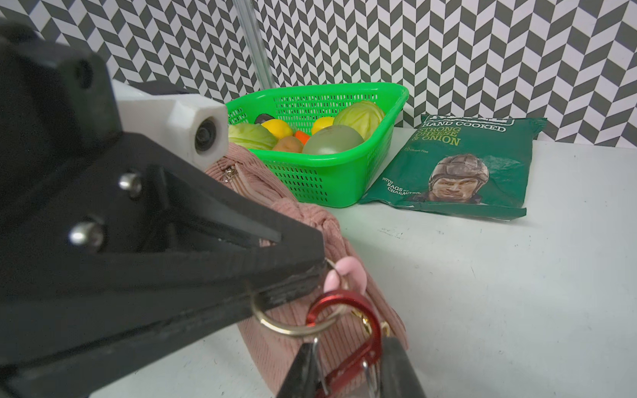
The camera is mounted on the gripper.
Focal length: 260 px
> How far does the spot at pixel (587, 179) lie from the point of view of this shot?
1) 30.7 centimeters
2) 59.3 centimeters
1)
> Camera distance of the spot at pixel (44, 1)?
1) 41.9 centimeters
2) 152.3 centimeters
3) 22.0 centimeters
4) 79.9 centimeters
1)
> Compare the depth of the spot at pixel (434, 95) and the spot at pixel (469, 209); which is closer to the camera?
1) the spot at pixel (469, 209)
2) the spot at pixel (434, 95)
1)
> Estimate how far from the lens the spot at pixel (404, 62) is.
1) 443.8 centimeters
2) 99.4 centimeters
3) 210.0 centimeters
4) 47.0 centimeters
4)
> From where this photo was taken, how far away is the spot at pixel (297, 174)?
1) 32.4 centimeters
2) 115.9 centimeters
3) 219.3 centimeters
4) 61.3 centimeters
1)
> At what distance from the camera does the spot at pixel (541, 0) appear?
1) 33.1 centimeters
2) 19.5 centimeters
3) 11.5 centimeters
1)
